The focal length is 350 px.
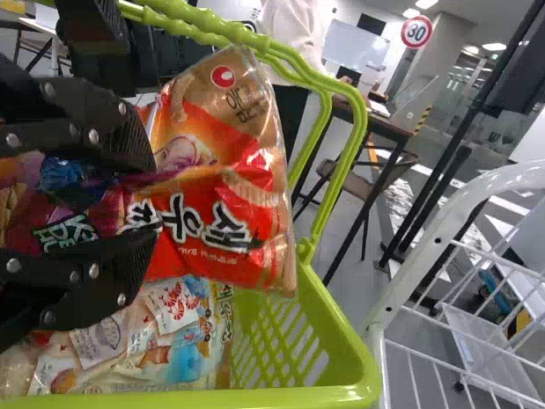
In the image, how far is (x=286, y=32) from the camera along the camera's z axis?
4.375 feet

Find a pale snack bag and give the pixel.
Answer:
(179, 324)

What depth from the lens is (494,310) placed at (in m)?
2.247

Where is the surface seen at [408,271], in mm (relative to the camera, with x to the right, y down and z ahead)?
(108, 54, 276)

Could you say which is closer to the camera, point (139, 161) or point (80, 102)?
point (80, 102)

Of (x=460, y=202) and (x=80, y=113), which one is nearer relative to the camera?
(x=80, y=113)

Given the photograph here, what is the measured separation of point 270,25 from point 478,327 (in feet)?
6.292

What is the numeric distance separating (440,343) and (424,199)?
826mm

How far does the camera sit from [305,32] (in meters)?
1.326

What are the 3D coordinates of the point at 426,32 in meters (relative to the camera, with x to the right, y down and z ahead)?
(2.046, -2.289, 4.543)

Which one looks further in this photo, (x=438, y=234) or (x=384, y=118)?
(x=384, y=118)

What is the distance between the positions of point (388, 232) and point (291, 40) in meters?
1.872

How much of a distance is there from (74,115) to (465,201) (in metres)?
0.244

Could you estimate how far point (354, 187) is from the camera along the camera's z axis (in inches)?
78.66

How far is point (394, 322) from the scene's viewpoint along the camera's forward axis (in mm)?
1840

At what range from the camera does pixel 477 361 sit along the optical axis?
65.14 inches

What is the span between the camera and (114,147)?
13.9 cm

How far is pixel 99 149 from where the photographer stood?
5.03 inches
